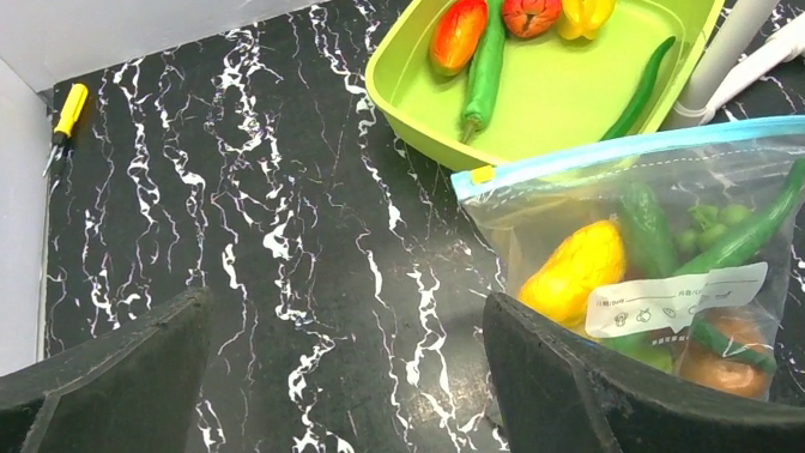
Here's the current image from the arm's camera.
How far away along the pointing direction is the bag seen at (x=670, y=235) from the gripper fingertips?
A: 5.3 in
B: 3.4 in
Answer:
A
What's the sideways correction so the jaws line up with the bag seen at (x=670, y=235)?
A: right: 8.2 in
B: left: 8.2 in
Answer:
A
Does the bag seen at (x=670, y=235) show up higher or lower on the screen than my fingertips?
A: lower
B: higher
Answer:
B
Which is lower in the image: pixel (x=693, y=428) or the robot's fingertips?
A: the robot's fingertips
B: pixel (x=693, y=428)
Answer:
B
